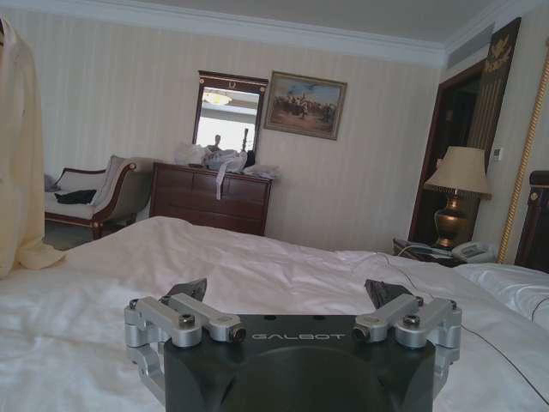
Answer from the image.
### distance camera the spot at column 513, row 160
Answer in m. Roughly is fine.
Approximately 2.2 metres.

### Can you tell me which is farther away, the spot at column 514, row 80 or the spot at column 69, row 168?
The more distant is the spot at column 69, row 168.

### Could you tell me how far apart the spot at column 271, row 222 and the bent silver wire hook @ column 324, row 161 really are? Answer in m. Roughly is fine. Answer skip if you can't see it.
skip

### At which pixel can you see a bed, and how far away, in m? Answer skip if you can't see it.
column 103, row 284, 0.9 metres

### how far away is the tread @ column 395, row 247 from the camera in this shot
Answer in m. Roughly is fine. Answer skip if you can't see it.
skip

